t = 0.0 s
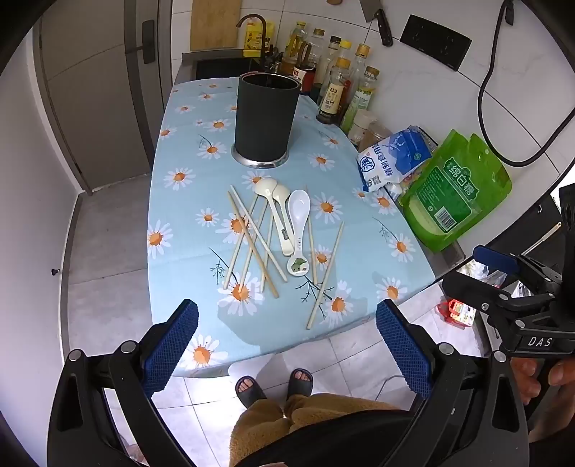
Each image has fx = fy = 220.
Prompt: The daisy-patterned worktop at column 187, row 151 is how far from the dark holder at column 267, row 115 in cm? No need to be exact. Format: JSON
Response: {"result_cm": 20}

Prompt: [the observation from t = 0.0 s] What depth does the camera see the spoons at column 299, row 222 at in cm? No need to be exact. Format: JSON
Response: {"result_cm": 35}

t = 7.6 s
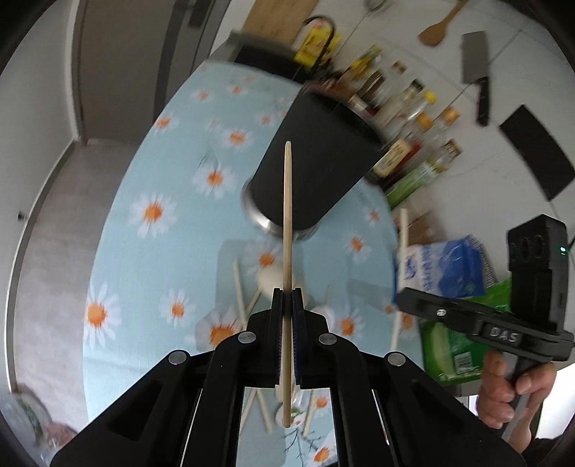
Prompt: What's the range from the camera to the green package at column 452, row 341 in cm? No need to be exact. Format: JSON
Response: {"result_cm": 26}

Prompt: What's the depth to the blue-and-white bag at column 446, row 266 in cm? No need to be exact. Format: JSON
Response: {"result_cm": 30}

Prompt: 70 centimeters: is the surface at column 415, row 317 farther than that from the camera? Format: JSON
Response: {"result": false}

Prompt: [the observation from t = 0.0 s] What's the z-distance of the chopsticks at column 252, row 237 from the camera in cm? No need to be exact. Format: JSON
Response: {"result_cm": 33}

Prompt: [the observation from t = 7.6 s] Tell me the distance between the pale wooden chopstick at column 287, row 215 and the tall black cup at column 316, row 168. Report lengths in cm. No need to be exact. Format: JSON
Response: {"result_cm": 8}

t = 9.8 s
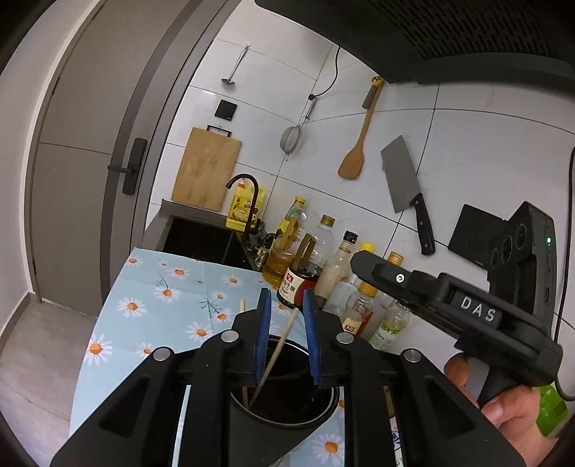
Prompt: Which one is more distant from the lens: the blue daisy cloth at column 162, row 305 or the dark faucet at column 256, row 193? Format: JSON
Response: {"result": "dark faucet"}

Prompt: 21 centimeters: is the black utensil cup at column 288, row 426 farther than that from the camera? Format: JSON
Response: {"result": false}

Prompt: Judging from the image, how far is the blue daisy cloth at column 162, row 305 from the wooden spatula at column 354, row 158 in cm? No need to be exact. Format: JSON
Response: {"result_cm": 62}

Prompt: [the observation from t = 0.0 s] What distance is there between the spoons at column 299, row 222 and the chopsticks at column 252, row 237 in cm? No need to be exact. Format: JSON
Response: {"result_cm": 8}

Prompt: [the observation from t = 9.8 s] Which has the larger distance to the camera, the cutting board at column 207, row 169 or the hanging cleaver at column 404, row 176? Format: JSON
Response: {"result": "cutting board"}

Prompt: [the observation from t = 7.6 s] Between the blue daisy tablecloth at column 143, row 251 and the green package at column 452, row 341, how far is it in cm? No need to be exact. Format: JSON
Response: {"result_cm": 45}

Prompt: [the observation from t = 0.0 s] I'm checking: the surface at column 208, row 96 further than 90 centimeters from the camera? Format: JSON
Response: {"result": false}

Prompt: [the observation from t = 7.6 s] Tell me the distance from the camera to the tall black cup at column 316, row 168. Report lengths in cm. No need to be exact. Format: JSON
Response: {"result_cm": 20}

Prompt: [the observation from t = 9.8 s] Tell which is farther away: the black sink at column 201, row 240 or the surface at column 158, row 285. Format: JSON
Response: {"result": "black sink at column 201, row 240"}

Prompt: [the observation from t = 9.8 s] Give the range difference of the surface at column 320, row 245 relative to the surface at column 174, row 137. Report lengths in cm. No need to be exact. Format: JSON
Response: {"result_cm": -30}

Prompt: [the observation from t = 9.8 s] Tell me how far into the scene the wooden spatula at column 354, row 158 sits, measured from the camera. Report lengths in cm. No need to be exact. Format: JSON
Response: {"result_cm": 60}

